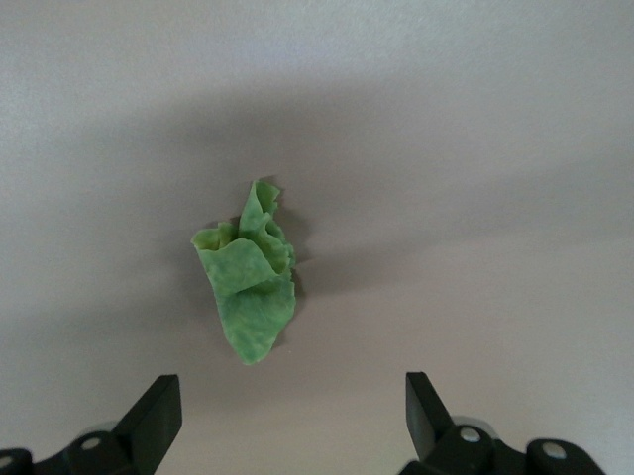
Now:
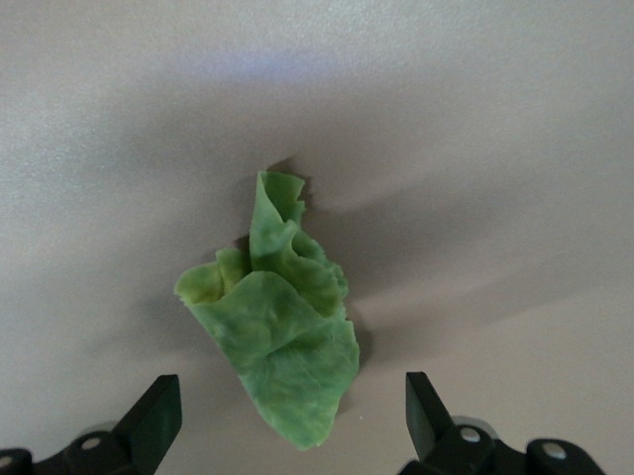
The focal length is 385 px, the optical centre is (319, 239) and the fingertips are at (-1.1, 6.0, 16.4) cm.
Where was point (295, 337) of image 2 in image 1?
[257, 283]
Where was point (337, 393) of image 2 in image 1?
[276, 329]
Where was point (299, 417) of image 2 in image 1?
[249, 339]
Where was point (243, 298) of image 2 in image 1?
[231, 252]
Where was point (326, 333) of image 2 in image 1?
[276, 287]
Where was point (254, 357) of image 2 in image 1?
[229, 291]
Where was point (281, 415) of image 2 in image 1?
[238, 336]
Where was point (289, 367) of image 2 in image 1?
[249, 304]
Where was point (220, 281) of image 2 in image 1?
[218, 240]
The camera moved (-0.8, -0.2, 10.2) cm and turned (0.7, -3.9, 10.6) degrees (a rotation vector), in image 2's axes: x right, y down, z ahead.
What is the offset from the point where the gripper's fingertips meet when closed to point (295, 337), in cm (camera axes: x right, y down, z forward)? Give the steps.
In image 1: (257, 283)
Lens distortion: small
With the camera's turn undone = (257, 283) rotated by (-0.7, 3.9, -10.6) degrees = (293, 296)
Disparity in y = 296 - 337 = -41 px
Pixels from centre = 296 - 239 = 57 px
Depth = (focal length × move down - pixels from centre × move ahead) / disparity = (385 × (-0.2) - 57 × 10.2) / (-41) = (-77 - 581.4) / (-41) = -658.4 / (-41) = 16.1 cm
Right of the camera = (x - centre x) × depth / focal length = (295 - 319) × 16.1 / 385 = -1.0 cm
Down from the camera = (y - centre y) × depth / focal length = (337 - 239) × 16.1 / 385 = 4.1 cm
Offset = (right, down, depth) - fingertips = (-1.0, 4.1, 16.1) - (-1.1, 6.0, 16.4) = (0.1, -1.9, -0.3) cm
Between the fingers? no
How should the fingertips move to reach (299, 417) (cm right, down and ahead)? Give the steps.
In image 1: (249, 339)
Lens distortion: small
With the camera's turn undone = (249, 339) rotated by (-0.7, 3.9, -10.6) degrees = (295, 352)
Disparity in y = 352 - 417 = -65 px
Pixels from centre = 352 - 239 = 113 px
Depth = (focal length × move down - pixels from centre × move ahead) / disparity = (385 × (-0.2) - 113 × 10.2) / (-65) = (-77 - 1152.6) / (-65) = -1229.6 / (-65) = 18.9 cm
Right of the camera = (x - centre x) × depth / focal length = (299 - 319) × 18.9 / 385 = -1.0 cm
Down from the camera = (y - centre y) × depth / focal length = (417 - 239) × 18.9 / 385 = 8.7 cm
Offset = (right, down, depth) - fingertips = (-1.0, 8.7, 18.9) - (-1.1, 6.0, 16.4) = (0.1, 2.7, 2.5) cm
Between the fingers? no
